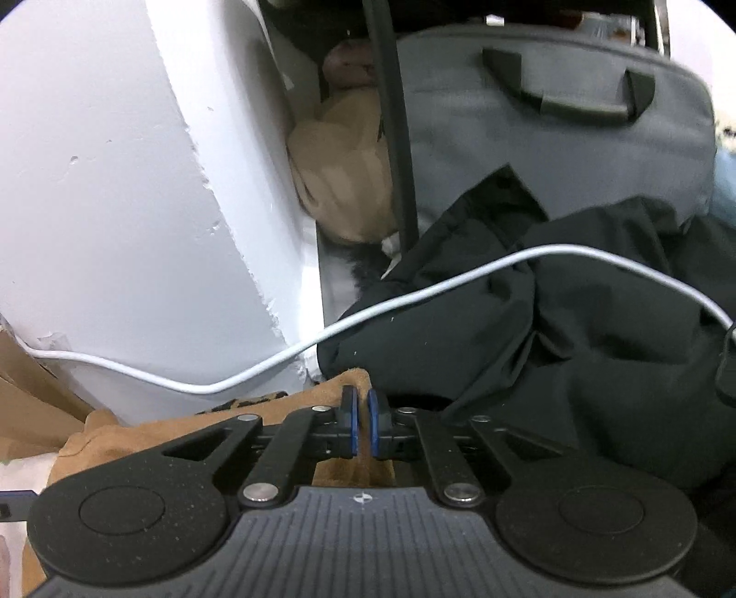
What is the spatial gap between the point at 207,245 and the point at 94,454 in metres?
0.13

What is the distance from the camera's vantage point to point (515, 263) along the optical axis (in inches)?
9.35

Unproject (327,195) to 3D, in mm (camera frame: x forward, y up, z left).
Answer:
(407, 144, 46)

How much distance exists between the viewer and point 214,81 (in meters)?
0.16

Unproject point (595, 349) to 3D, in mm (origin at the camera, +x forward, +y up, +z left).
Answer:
(183, -23, -147)

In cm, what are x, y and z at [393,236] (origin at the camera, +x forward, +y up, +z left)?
(41.7, 9.3, -3.5)

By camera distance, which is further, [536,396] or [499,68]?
[499,68]

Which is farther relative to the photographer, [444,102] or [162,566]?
[444,102]

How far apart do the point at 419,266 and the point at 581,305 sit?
13.9cm

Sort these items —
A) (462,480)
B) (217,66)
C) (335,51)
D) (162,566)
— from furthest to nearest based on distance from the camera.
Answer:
(335,51)
(217,66)
(462,480)
(162,566)

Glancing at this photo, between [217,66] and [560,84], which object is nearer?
[217,66]

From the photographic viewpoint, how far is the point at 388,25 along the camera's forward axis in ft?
0.56

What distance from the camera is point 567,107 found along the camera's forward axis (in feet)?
0.76

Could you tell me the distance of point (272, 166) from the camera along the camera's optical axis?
30.4 cm

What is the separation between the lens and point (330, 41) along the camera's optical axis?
0.47 m

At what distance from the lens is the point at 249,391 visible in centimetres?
22.4

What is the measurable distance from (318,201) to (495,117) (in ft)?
0.78

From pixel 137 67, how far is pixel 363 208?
32.3 cm

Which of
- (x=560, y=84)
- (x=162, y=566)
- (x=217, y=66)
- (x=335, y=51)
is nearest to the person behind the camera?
(x=162, y=566)

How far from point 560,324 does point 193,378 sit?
0.25 meters

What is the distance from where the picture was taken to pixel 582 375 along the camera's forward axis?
165 millimetres

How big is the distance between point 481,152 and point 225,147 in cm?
22.9

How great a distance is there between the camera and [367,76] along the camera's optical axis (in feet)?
1.31
